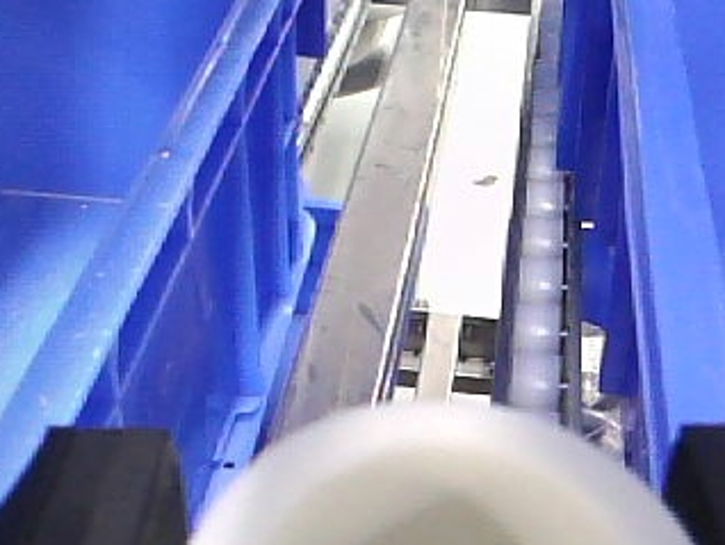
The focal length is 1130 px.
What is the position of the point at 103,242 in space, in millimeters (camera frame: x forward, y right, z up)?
(289, -65, 8)

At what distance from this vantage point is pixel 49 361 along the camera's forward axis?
0.252 metres

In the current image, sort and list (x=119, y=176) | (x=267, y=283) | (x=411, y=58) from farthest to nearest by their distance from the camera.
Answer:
(x=411, y=58), (x=119, y=176), (x=267, y=283)

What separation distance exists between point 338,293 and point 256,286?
6.0 centimetres

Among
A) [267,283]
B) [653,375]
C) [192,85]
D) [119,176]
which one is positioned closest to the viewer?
[653,375]

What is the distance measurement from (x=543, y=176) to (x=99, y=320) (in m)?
0.393

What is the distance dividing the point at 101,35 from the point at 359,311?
0.169 metres

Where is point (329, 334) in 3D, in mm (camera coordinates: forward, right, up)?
(481, -14, -26)

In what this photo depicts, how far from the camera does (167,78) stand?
0.514 meters

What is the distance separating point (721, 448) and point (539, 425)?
0.017 meters

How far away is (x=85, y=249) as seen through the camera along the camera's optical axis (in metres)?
0.533

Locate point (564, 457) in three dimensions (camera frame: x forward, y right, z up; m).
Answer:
(0.104, 0.019, -0.017)

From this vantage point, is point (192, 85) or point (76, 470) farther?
point (192, 85)

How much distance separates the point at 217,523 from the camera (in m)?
0.102

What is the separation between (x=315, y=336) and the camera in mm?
479

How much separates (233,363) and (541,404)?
5.34 inches

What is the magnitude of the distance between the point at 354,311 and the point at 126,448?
0.390 m

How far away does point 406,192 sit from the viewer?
582mm

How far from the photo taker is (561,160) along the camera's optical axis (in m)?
0.611

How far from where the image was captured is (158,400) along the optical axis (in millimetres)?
322

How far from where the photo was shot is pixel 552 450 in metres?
0.105

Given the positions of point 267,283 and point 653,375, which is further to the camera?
point 267,283

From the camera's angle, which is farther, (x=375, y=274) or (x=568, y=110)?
(x=568, y=110)
